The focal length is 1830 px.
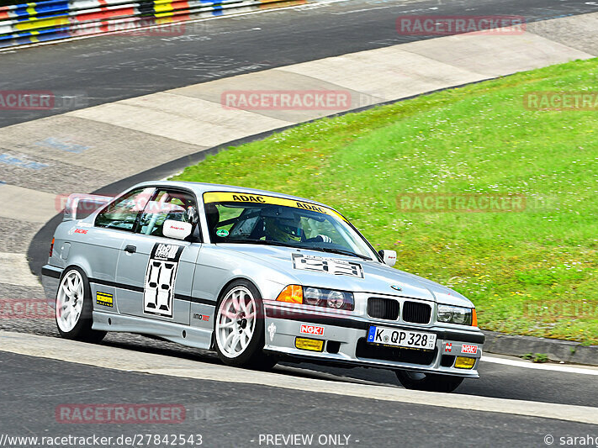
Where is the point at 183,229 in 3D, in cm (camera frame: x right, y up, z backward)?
(-92, -4, -1464)

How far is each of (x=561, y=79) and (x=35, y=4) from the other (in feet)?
57.3

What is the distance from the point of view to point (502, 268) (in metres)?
21.5

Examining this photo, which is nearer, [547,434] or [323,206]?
[547,434]

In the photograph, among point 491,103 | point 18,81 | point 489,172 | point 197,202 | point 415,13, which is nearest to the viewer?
point 197,202

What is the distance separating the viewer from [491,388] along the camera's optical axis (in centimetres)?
1485

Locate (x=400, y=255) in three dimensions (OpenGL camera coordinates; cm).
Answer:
(129, -40, -2315)

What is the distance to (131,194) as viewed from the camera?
674 inches

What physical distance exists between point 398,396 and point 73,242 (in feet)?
20.3

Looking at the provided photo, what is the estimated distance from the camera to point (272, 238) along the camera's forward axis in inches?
596

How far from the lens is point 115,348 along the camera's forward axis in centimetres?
1565

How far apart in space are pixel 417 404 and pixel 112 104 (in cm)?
2967

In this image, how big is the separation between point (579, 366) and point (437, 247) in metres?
7.02

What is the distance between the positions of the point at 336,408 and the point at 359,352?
264cm

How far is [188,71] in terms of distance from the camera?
45883 mm

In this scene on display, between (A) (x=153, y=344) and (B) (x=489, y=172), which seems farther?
(B) (x=489, y=172)

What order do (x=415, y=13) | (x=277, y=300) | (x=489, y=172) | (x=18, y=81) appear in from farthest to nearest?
(x=415, y=13) → (x=18, y=81) → (x=489, y=172) → (x=277, y=300)

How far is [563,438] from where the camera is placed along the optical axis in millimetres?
9769

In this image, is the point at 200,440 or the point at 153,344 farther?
the point at 153,344

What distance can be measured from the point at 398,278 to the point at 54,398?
4392 mm

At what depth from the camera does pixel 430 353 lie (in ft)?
45.5

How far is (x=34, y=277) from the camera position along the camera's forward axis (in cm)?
2287

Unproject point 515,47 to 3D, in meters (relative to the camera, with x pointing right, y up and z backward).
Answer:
(5.98, 4.87, -50.48)
